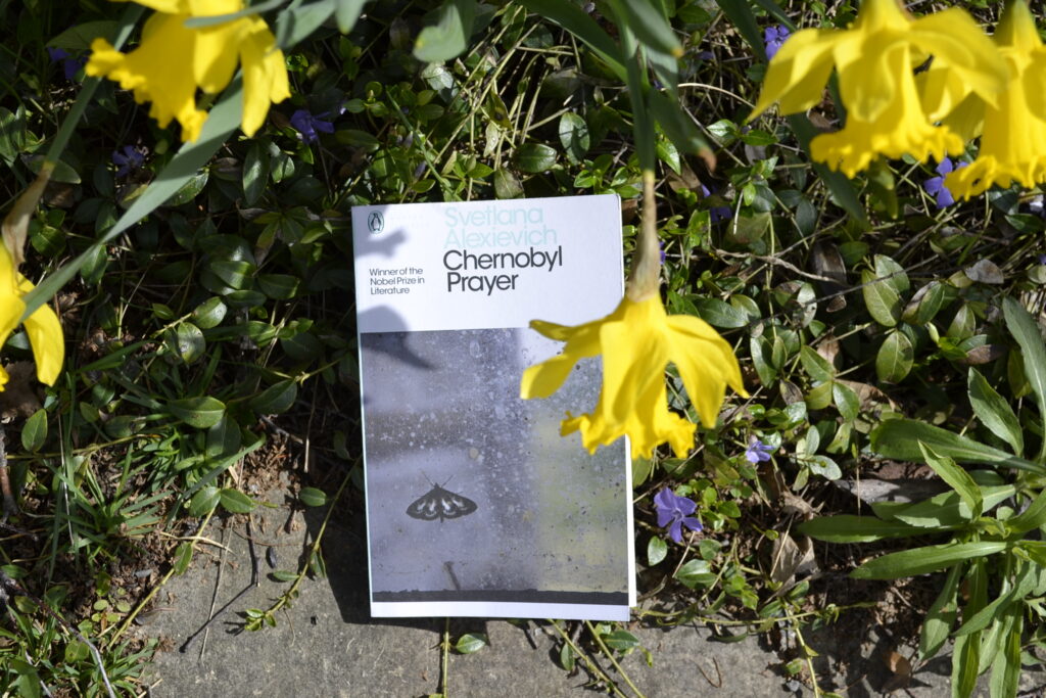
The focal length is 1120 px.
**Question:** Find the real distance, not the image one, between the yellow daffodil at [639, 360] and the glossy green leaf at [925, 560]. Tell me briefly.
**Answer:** Around 9.0 in, point to point.

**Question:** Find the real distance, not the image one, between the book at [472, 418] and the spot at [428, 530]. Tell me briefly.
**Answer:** Around 2.5 in, point to point.

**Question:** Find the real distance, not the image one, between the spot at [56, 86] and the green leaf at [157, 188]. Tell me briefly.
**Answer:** Around 7.5 in, point to point.

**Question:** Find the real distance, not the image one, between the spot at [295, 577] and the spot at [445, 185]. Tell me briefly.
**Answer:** Around 8.8 in, point to point.

